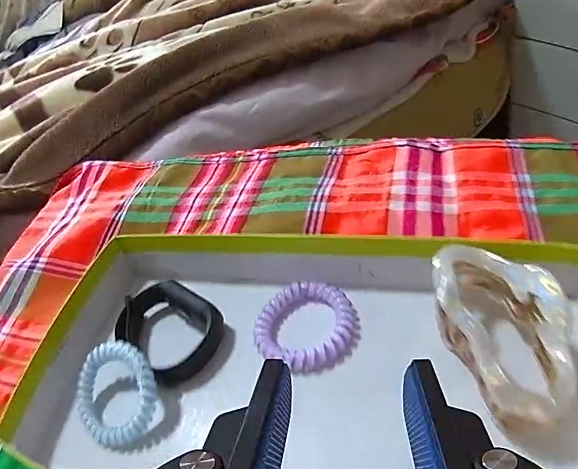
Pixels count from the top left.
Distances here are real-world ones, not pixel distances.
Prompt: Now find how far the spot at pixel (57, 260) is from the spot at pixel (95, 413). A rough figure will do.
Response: Around 15 cm

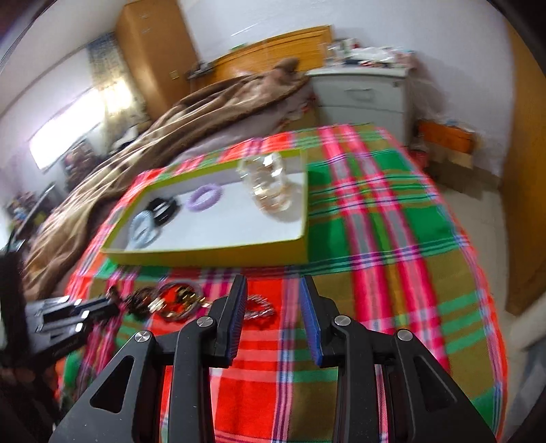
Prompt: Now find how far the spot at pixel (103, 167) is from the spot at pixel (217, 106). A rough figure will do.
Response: Around 97 cm

